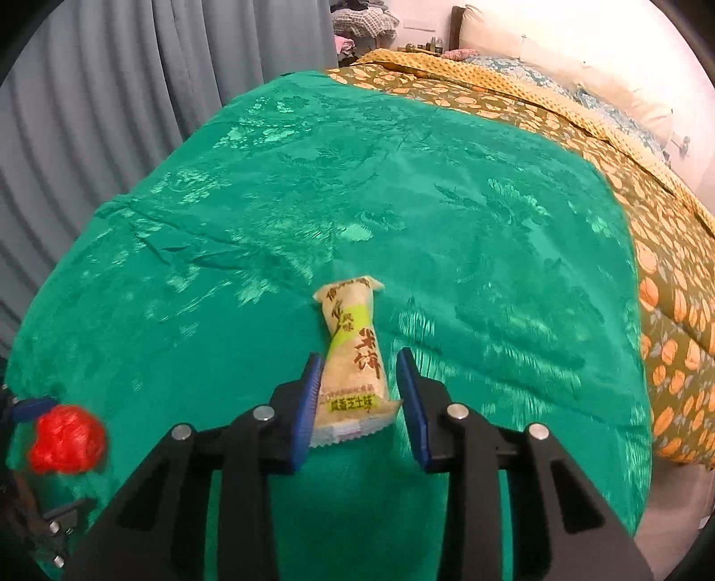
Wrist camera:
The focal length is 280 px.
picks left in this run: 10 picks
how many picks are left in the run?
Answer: 10 picks
Distance of the snack wrapper seen at [353, 358] from the lens? A rough figure will do. Use a full sentence.
Answer: The distance from the camera to the snack wrapper seen at [353, 358] is 11 centimeters.
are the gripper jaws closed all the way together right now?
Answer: no, they're apart
Which is farther out, the spot at pixel [231, 108] or the spot at pixel [290, 173]? Use a full sentence.
Answer: Given the spot at pixel [231, 108] and the spot at pixel [290, 173], the farther one from the lens is the spot at pixel [231, 108].
Depth check: which is nearer the camera, the spot at pixel [150, 297] or the spot at pixel [230, 405]? Use a full sentence.
Answer: Comparing how far the spot at pixel [150, 297] and the spot at pixel [230, 405] are from the camera, the nearer is the spot at pixel [230, 405].
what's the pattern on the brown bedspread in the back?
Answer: orange leaf or petal-like print
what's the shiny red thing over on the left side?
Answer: It looks like something small and round in a crinkly red wrapper.
